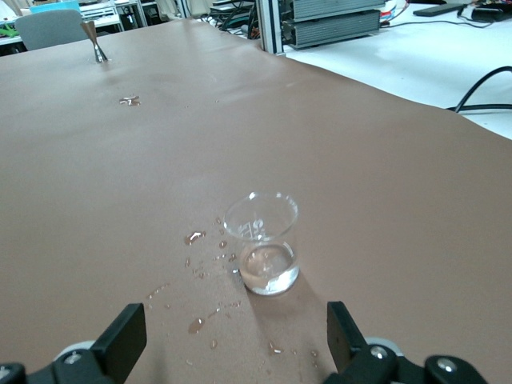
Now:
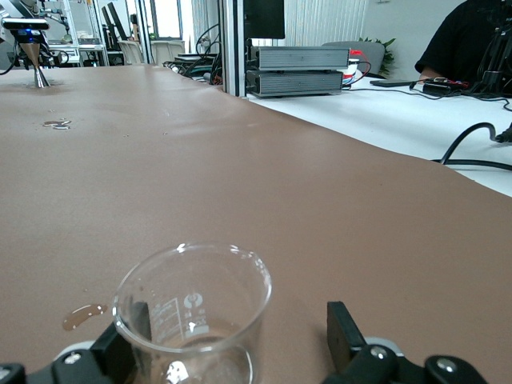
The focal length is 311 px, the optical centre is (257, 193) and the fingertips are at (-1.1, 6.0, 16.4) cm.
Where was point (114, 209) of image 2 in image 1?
[194, 171]
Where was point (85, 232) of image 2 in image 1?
[180, 189]
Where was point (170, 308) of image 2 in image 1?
[246, 228]
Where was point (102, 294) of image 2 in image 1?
[201, 225]
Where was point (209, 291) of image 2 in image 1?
[266, 218]
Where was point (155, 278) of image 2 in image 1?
[237, 213]
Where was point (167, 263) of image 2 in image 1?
[243, 205]
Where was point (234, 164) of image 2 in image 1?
[276, 126]
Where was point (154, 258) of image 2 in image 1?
[236, 203]
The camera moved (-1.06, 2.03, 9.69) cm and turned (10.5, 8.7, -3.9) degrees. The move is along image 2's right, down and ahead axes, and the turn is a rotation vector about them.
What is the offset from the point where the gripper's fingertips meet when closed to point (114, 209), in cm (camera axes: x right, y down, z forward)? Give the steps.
Match in image 1: (194, 171)
Lens distortion: small
Without the rotation = (194, 171) rotated by (-10.5, -8.7, 3.9) degrees = (142, 222)
Parallax in x = 142 − 114 = 28 px
Pixels from centre = 142 − 257 = -115 px
Depth = (focal length × move right − pixels from centre × move ahead) / parallax = (311 × (-1.06) − (-115) × 9.69) / 28 = (-329.66 − (-1114.35)) / 28 = 784.69 / 28 = 28.0 cm
Right of the camera = (x − centre x) × depth / focal length = (114 − 257) × 28.0 / 311 = -12.9 cm
Down from the camera = (y − centre y) × depth / focal length = (209 − 193) × 28.0 / 311 = 1.4 cm
Offset = (right, down, depth) − fingertips = (-12.9, 1.4, 28.0) − (-1.1, 6.0, 16.4) = (-11.8, -4.6, 11.6) cm
Between the fingers? no
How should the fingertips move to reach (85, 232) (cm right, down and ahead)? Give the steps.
Match in image 1: (180, 189)
Lens distortion: small
Without the rotation = (180, 189) rotated by (-10.5, -8.7, 3.9) degrees = (124, 241)
Parallax in x = 124 − 85 = 39 px
Pixels from centre = 124 − 257 = -133 px
Depth = (focal length × move right − pixels from centre × move ahead) / parallax = (311 × (-1.06) − (-133) × 9.69) / 39 = (-329.66 − (-1288.77)) / 39 = 959.11 / 39 = 24.6 cm
Right of the camera ≈ -13.8 cm
Down from the camera ≈ 3.1 cm
Offset = (right, down, depth) − fingertips = (-13.8, 3.1, 24.6) − (-1.1, 6.0, 16.4) = (-12.7, -2.9, 8.2) cm
Between the fingers? no
